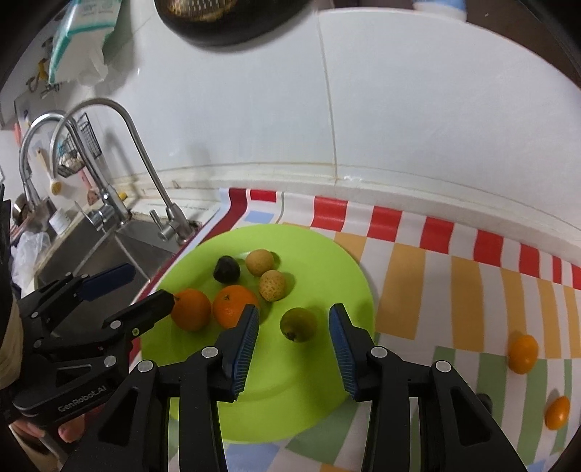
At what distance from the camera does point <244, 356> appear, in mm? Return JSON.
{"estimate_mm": 83}
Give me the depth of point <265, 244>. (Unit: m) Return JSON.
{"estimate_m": 0.241}
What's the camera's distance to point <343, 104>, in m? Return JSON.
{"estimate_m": 0.190}
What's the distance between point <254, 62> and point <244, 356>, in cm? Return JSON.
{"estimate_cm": 27.1}
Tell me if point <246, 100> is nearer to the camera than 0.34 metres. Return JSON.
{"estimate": true}
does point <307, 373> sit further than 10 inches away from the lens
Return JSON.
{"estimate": false}
